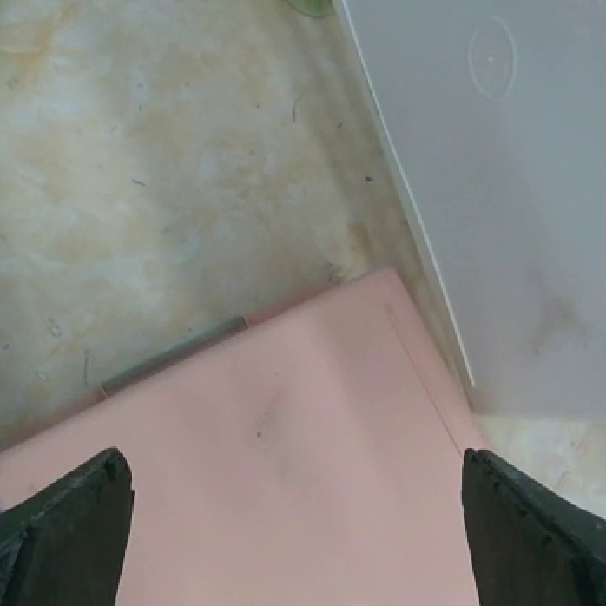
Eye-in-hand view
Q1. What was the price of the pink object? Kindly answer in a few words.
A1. The photo cannot show that.

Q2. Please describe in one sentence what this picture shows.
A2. Two dark gripper fingers are positioned above a flat pink object, with a pale grey panel-like object beside it, on a mottled beige and grey surface.

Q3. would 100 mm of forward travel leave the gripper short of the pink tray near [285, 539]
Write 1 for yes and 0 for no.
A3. 0

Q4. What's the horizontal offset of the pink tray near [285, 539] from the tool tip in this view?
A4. Left: 5 mm.

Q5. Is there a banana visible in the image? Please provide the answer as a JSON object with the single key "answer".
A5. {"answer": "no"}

